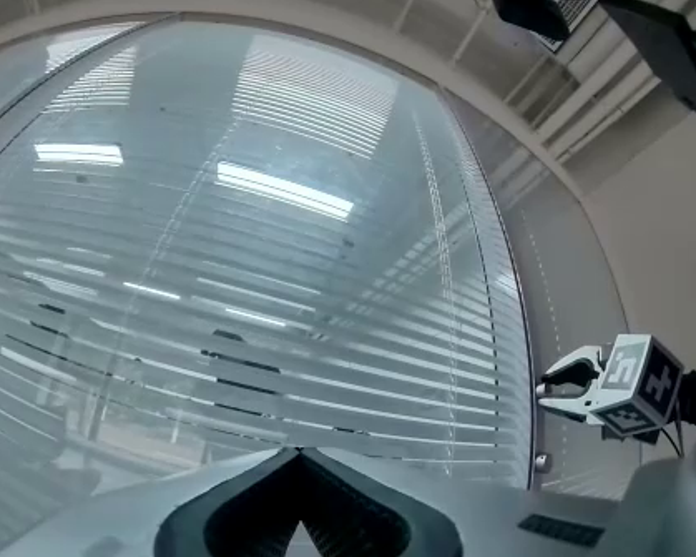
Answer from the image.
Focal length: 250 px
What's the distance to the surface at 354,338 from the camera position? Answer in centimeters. 26.5 cm.
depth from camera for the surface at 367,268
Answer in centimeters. 31.7 cm.
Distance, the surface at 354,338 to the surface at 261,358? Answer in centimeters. 10.2 cm.
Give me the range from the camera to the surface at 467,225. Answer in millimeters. 475 mm.
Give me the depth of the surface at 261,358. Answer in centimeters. 21.2 cm.
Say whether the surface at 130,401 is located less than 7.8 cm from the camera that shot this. No.
